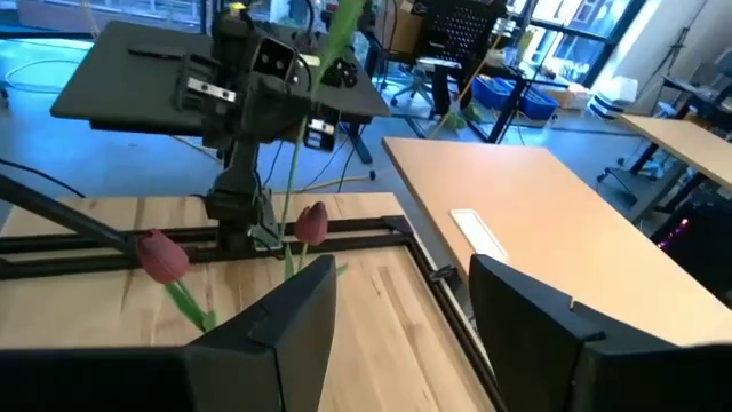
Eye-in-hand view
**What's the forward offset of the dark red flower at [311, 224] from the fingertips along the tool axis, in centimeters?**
The dark red flower at [311, 224] lies ahead of the gripper tips, along the gripper axis, by 26.8 cm.

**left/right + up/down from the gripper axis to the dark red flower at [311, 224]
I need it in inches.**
In the gripper's own frame, pointing the fingers straight at the dark red flower at [311, 224] calls for a shift of 3.0 in left and 4.0 in down.

